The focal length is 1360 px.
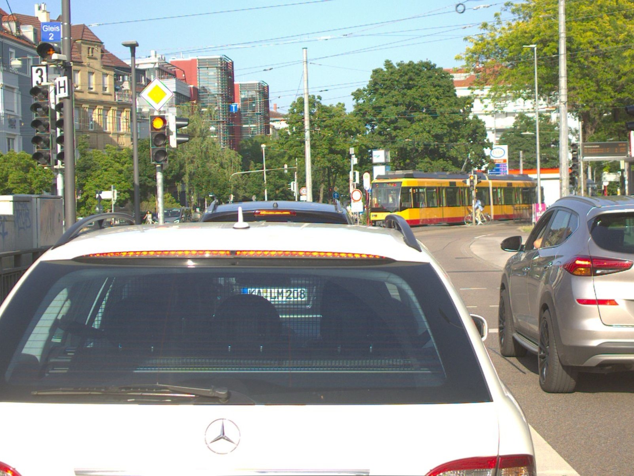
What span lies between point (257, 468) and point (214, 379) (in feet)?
0.78

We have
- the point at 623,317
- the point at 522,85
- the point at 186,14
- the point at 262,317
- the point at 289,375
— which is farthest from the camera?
the point at 522,85

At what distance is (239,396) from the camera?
3367mm

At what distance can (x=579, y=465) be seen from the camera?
831 centimetres

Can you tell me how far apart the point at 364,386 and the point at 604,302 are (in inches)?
287

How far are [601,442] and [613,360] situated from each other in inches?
57.7

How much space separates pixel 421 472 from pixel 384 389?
8.8 inches

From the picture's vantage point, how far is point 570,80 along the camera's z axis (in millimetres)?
74536

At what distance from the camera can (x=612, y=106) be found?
71.2 meters

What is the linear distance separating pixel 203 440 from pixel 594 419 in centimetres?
728

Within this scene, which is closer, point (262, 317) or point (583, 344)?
point (262, 317)

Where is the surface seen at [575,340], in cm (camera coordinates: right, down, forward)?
(202, 79, 1061)

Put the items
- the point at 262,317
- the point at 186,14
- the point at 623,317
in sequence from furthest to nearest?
1. the point at 186,14
2. the point at 623,317
3. the point at 262,317

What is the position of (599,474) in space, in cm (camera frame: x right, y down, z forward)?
(168, 139, 805)

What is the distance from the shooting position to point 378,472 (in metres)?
3.33

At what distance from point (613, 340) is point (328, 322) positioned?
23.8 feet

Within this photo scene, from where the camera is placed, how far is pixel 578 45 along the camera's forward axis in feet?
217

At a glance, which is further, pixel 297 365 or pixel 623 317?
pixel 623 317

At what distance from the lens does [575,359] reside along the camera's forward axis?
10.5 meters

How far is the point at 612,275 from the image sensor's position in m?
10.5

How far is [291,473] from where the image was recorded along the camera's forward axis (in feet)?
10.8

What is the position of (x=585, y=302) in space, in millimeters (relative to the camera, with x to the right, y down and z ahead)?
(2069, 495, 10462)

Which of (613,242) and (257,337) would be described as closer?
(257,337)
